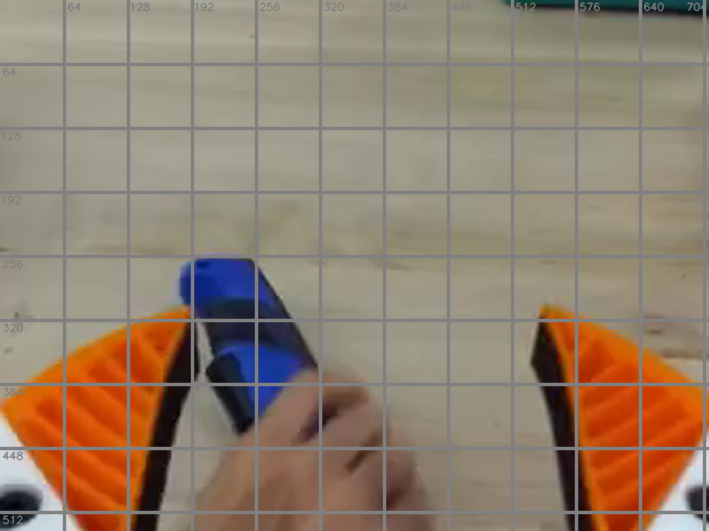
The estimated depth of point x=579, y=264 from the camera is 45.1 cm.
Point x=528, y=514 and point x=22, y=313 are 30.2 cm apart.
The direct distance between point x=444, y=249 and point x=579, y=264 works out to 7.8 cm.
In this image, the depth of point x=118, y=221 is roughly 43.7 cm.
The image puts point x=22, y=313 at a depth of 42.9 cm.
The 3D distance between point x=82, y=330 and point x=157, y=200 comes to 8.3 cm.
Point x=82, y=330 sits 43.0 cm from the camera.
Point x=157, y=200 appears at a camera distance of 43.9 cm.
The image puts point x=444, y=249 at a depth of 44.7 cm.
